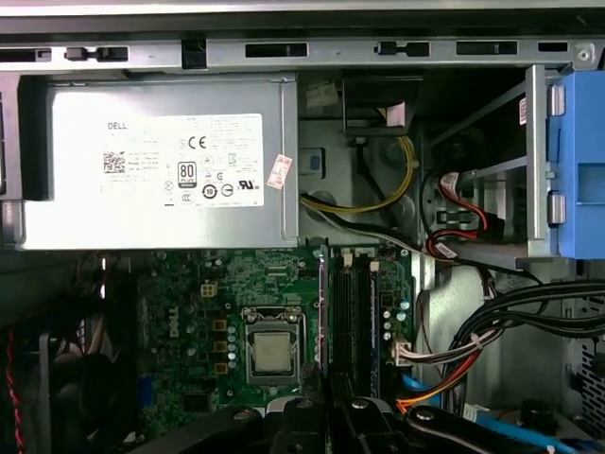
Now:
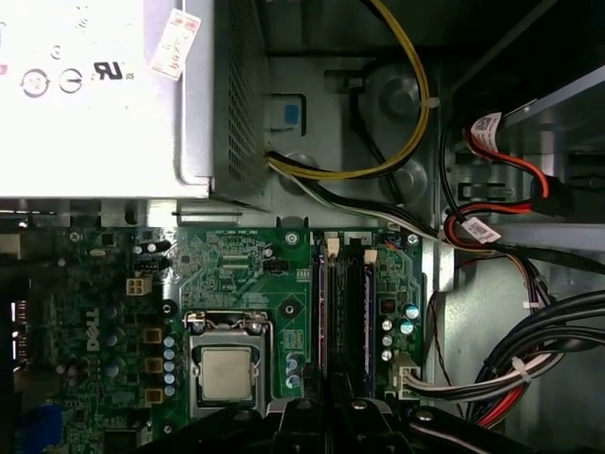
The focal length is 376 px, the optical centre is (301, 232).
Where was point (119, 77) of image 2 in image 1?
[251, 188]
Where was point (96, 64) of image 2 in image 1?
[240, 182]
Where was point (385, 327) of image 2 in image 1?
[385, 316]
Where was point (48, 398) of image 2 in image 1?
[145, 372]
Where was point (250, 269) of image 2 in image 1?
[287, 276]
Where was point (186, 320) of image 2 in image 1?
[243, 313]
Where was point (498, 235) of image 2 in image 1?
[455, 254]
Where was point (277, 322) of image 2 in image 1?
[308, 314]
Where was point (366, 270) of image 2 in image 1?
[371, 276]
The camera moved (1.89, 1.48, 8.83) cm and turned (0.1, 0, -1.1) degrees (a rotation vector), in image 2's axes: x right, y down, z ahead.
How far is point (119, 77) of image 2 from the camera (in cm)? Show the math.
Match in image 1: (251, 188)
Lens distortion: small
Corrected for the turn = (251, 188) rotated by (-0.1, 0, 1.1) degrees = (252, 188)
Shift in x = 252 - 119 = 133 px
Pixels from centre = 252 - 301 = -49 px
Depth = (focal length * move right - pixels from centre * move ahead) / shift = (376 * 1.89 - (-49) * 8.83) / 133 = (710.64 - (-432.67)) / 133 = 1143.31 / 133 = 8.6 cm
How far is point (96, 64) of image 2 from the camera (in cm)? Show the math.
Match in image 1: (240, 182)
Lens distortion: small
Corrected for the turn = (240, 182) rotated by (-0.1, 0, 1.1) degrees = (241, 182)
Shift in x = 241 - 96 = 145 px
Pixels from centre = 241 - 301 = -60 px
Depth = (focal length * move right - pixels from centre * move ahead) / shift = (376 * 1.89 - (-60) * 8.83) / 145 = (710.64 - (-529.8)) / 145 = 1240.44 / 145 = 8.6 cm
